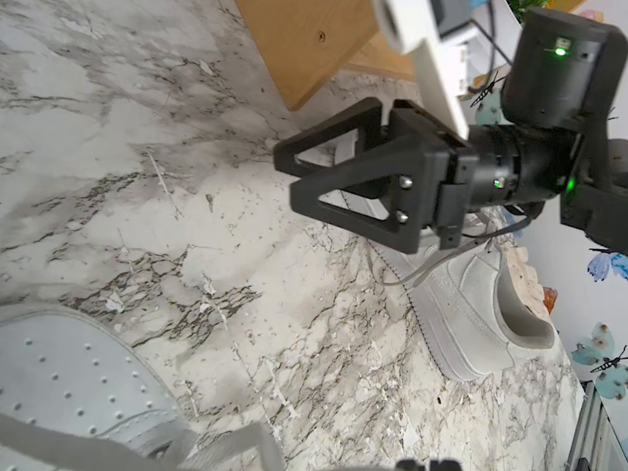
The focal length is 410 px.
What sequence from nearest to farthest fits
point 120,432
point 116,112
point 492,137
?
point 120,432
point 492,137
point 116,112

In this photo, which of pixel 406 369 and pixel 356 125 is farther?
pixel 406 369

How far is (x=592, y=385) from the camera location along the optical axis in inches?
27.34

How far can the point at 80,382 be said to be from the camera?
0.625 ft

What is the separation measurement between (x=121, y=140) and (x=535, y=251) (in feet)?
2.349

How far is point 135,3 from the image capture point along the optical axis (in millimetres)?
363

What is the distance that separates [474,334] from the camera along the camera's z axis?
377 mm

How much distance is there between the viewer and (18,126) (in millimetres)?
278

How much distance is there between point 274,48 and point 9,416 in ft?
1.119

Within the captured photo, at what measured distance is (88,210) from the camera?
0.280 meters

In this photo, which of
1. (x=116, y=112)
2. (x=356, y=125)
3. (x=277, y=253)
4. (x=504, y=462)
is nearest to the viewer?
(x=356, y=125)

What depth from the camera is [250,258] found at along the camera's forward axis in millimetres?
335

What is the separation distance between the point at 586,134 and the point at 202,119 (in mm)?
284

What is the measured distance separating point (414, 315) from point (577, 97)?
0.887 feet

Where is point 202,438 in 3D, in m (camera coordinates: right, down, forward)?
(-0.061, 0.112, 0.265)

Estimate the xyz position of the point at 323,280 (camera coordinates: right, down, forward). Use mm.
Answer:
(12, 38, 370)

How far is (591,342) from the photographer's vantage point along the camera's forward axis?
695 millimetres

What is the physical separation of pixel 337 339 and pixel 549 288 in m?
0.586

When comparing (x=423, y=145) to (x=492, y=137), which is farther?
(x=492, y=137)

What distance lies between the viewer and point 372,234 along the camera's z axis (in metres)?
0.232

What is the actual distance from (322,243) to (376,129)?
0.144 meters

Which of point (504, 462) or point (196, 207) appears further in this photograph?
point (504, 462)

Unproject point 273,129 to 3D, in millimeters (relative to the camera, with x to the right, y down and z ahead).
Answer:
(-32, -91, 405)
